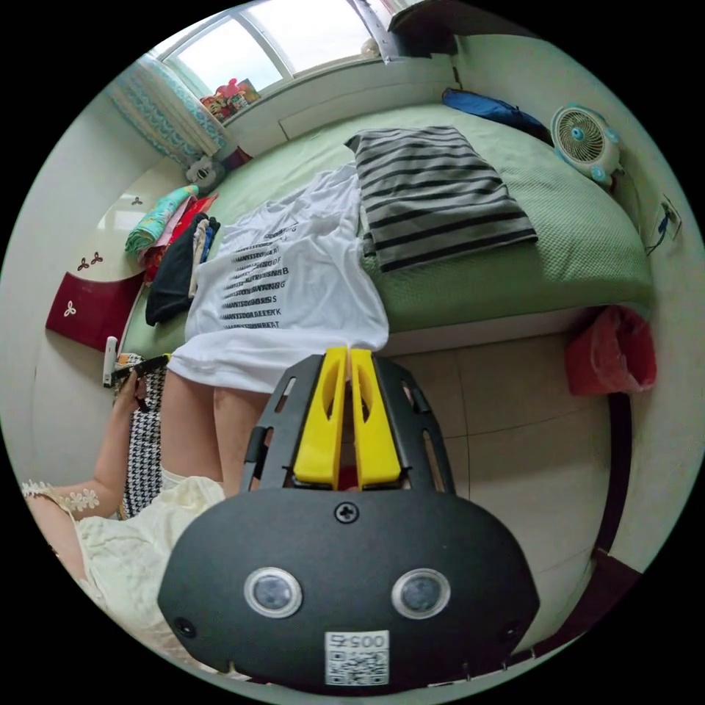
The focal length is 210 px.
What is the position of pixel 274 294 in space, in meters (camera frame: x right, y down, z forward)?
(-0.157, -0.121, 0.375)

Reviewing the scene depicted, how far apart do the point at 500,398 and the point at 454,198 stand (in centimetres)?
61.6

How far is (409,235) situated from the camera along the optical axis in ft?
0.888

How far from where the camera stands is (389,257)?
28.3 centimetres

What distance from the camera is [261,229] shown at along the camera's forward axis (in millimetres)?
478

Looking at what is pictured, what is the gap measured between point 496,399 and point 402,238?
607 mm

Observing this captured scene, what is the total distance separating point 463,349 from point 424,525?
2.416 feet

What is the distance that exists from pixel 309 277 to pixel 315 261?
31 mm

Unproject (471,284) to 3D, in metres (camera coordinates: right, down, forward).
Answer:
(0.180, -0.111, 0.276)

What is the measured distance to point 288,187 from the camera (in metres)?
0.520

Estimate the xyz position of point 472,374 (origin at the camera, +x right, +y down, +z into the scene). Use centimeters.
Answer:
(40.9, 6.0, 64.1)

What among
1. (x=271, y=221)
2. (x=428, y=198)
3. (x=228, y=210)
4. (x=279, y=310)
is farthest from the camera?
(x=228, y=210)

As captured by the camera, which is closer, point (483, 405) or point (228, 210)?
point (483, 405)

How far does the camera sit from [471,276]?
0.271 metres

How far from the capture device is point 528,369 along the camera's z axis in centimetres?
57.2

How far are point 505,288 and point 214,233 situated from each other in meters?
0.908

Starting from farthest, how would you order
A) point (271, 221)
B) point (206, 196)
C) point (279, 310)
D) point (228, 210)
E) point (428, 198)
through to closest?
point (206, 196), point (228, 210), point (271, 221), point (279, 310), point (428, 198)

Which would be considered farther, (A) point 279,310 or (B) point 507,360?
(B) point 507,360

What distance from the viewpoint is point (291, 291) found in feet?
1.184

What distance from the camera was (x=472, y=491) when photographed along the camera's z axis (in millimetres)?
527

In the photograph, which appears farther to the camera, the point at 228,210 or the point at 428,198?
the point at 228,210

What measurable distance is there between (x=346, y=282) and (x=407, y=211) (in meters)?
0.148

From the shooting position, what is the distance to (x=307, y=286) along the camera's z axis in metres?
0.348
